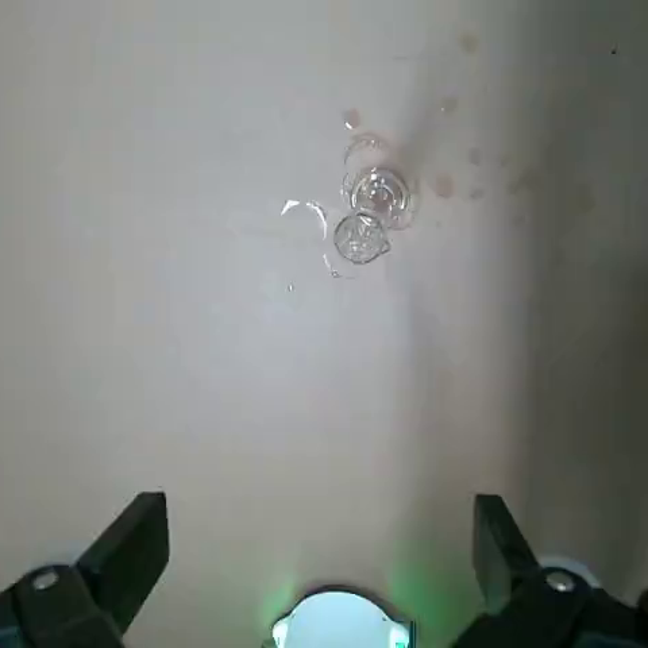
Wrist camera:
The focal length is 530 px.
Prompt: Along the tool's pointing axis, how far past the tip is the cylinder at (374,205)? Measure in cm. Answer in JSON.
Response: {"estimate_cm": 39.8}

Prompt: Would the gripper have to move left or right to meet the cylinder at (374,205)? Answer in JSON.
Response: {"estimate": "right"}

